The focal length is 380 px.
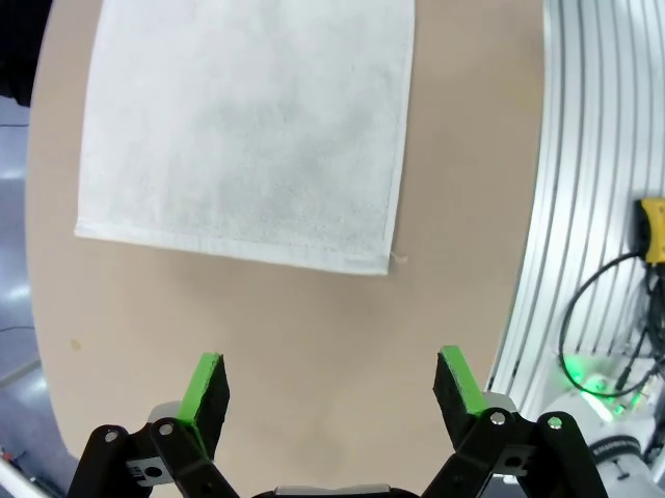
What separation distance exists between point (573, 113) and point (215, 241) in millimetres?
446

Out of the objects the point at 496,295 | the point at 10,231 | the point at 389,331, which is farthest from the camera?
the point at 10,231

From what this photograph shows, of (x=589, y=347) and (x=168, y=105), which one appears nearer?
(x=168, y=105)

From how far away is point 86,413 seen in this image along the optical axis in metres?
0.448

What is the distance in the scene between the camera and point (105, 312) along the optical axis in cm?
39.5

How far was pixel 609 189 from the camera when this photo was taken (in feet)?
1.280

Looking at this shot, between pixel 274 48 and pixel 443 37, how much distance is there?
0.485ft

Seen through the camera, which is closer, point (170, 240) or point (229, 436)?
point (170, 240)

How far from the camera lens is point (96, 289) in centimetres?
39.2

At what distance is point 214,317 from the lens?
0.365 metres

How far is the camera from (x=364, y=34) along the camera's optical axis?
28.5cm

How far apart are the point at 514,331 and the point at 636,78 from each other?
0.396 meters

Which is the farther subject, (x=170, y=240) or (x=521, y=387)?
(x=521, y=387)

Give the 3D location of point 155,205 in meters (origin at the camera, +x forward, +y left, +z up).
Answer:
(0.353, 0.179, 0.051)

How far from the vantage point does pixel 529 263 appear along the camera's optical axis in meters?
0.431

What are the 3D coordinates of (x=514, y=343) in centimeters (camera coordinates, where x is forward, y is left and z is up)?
(45.4, -24.4, -11.7)

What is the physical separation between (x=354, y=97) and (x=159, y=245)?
24.0 cm

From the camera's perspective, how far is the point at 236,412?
1.266 ft

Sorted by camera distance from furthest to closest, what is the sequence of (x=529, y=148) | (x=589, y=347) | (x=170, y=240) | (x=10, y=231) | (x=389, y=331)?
(x=10, y=231) → (x=589, y=347) → (x=170, y=240) → (x=389, y=331) → (x=529, y=148)

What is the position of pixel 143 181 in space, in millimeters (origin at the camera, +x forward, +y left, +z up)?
(350, 193, 77)

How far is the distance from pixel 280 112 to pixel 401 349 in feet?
0.784

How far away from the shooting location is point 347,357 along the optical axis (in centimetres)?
34.7

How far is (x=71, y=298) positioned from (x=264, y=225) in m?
0.296
